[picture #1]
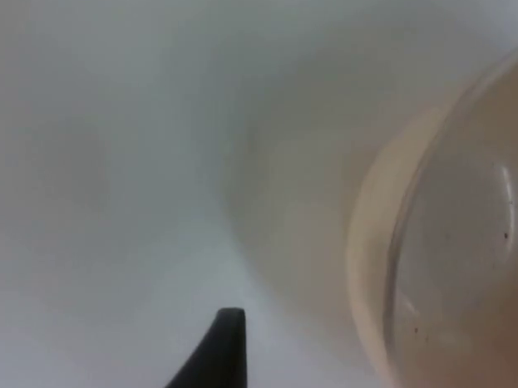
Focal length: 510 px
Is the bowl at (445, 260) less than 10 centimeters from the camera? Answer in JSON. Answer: {"value": false}
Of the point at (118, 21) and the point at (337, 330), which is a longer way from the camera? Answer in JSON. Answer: {"value": "point at (337, 330)"}
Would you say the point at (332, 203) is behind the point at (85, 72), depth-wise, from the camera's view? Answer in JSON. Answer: {"value": true}
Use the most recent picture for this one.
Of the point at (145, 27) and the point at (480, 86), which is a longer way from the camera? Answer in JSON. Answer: {"value": "point at (480, 86)"}
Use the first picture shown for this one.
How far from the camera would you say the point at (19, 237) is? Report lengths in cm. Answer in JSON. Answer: {"value_cm": 16.4}
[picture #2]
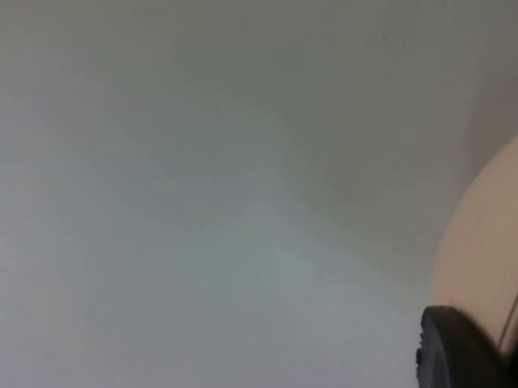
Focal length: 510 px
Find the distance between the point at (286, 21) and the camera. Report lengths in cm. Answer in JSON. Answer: {"value_cm": 19.6}
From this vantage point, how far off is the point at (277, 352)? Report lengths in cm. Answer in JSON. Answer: {"value_cm": 23.2}
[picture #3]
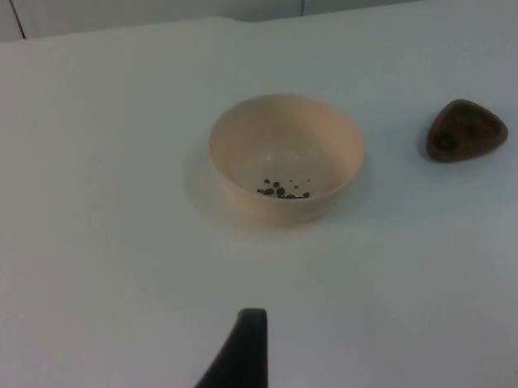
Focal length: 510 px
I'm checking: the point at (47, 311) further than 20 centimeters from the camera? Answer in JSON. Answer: {"value": true}
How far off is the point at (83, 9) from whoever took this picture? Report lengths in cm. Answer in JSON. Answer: {"value_cm": 68.9}
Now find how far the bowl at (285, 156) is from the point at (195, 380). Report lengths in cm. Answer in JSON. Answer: {"value_cm": 25.4}
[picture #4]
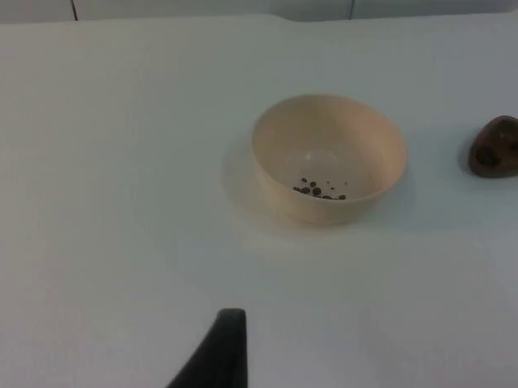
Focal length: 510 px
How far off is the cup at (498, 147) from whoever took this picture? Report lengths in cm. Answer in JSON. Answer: {"value_cm": 56.6}
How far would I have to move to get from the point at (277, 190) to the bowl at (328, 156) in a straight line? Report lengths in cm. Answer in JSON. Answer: {"value_cm": 12.0}
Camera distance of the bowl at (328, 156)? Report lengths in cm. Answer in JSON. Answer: {"value_cm": 55.2}
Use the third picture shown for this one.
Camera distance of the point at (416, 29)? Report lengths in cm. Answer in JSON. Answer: {"value_cm": 73.9}
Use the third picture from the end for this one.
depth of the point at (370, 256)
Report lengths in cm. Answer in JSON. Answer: {"value_cm": 22.4}
